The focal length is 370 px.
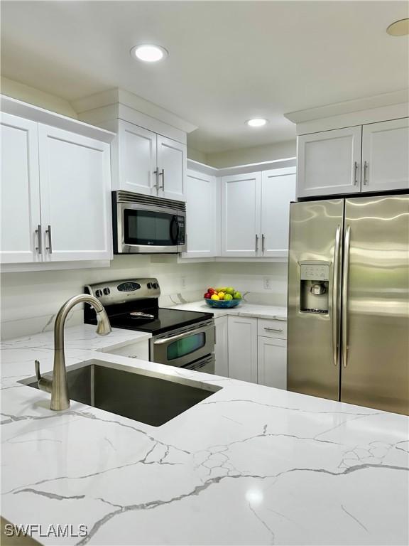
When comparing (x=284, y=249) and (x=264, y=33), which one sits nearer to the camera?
(x=264, y=33)

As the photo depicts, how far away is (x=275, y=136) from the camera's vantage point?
340cm

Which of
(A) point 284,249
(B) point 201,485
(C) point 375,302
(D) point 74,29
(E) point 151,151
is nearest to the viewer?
(B) point 201,485

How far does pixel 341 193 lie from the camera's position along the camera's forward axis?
2680mm

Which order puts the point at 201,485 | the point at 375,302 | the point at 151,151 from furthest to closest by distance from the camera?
the point at 151,151 → the point at 375,302 → the point at 201,485

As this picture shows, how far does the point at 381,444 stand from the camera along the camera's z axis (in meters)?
0.96

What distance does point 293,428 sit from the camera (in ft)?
3.41

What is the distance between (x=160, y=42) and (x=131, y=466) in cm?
184

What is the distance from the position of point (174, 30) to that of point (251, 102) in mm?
971

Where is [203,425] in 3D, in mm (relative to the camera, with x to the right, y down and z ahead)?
(-3, 430, 1054)

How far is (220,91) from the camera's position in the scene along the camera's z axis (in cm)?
240

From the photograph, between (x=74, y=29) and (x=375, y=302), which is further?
(x=375, y=302)

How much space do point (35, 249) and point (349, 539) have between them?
185 centimetres

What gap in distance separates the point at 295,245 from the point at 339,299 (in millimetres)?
471

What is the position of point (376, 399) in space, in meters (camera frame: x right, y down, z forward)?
(1.07, 0.79, 2.32)

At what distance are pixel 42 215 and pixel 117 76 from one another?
932 millimetres

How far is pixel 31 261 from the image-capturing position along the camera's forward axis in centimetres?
196

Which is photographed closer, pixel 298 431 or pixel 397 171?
pixel 298 431

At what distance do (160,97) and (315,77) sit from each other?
99 cm

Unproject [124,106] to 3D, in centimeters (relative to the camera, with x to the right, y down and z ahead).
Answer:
(-53, -109, 245)

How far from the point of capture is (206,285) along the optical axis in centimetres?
410

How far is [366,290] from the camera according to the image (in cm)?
232

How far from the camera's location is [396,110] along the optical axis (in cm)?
247
